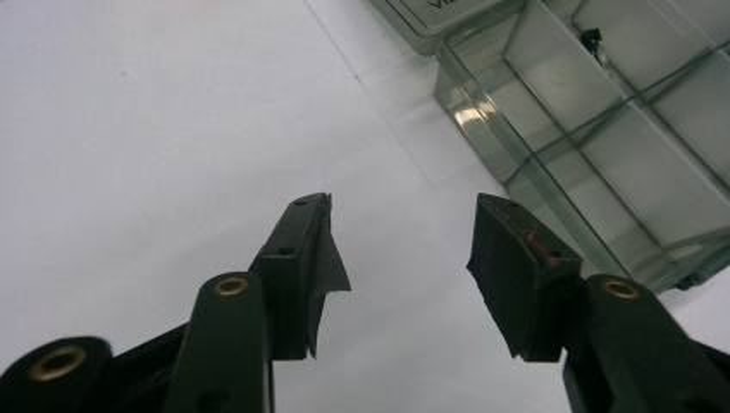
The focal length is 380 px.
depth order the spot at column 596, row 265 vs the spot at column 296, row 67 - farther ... the spot at column 296, row 67
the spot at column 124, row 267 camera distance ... 17 centimetres
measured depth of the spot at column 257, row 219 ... 18 centimetres
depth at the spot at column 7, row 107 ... 20 centimetres
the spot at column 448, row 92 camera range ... 18 centimetres
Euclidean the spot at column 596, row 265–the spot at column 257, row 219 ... 14 centimetres
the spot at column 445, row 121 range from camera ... 19 centimetres
